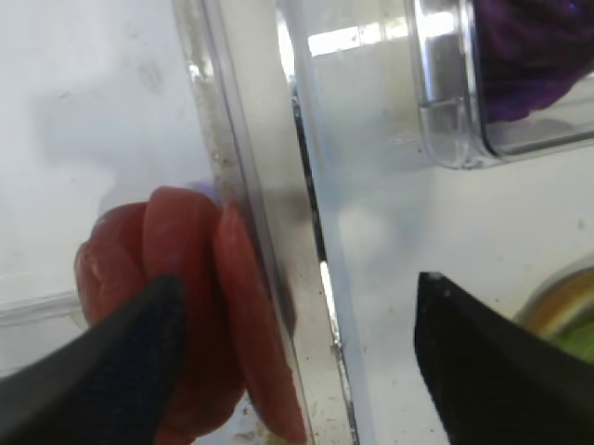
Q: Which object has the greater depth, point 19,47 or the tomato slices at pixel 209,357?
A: Point 19,47 is more distant.
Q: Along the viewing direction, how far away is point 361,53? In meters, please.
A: 0.170 meters, roughly.
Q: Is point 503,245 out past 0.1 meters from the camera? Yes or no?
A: Yes
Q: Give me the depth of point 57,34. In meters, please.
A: I'd estimate 0.167 meters.
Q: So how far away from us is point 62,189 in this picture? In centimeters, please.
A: Close to 17.7 centimeters.
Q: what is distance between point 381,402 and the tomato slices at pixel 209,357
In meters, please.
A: ~0.097 meters
